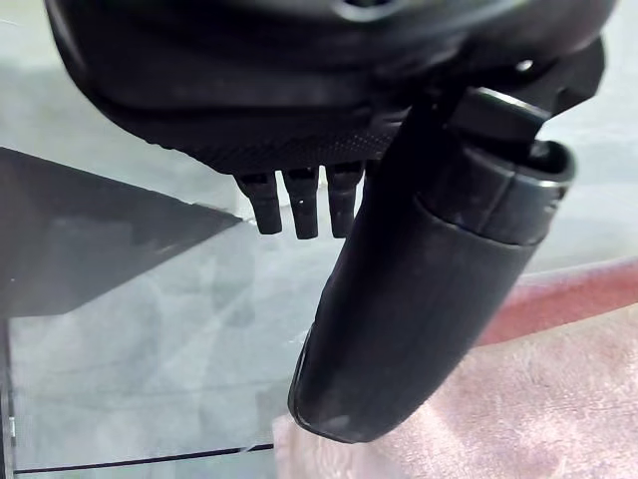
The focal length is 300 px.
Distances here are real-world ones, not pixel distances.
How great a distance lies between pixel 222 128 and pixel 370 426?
0.076 m

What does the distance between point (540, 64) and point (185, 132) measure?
64 millimetres

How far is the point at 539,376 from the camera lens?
164 mm

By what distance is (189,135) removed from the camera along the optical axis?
0.064 metres

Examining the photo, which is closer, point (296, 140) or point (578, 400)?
point (296, 140)

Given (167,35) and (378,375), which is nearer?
(167,35)

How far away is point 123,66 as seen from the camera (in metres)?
0.047

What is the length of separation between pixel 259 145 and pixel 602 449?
212 millimetres

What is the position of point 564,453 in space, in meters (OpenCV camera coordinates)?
(0.120, 0.105, 0.155)

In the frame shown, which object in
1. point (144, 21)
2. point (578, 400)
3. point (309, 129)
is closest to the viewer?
point (144, 21)

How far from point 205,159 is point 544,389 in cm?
19.5

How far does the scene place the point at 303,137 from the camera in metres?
0.068

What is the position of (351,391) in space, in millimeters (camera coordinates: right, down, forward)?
(4, 32, 68)

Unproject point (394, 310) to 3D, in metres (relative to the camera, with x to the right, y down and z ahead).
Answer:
(0.011, 0.011, 0.057)

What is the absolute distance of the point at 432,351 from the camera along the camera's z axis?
61mm

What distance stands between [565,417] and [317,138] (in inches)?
7.50

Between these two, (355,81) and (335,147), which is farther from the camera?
(335,147)

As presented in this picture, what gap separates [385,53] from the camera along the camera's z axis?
0.046 m

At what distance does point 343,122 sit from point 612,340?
18.4cm

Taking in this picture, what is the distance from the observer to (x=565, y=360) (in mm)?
161

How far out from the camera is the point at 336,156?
8.1 cm

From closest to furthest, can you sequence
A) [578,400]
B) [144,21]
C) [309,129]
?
1. [144,21]
2. [309,129]
3. [578,400]

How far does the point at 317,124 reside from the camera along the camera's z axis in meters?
0.063
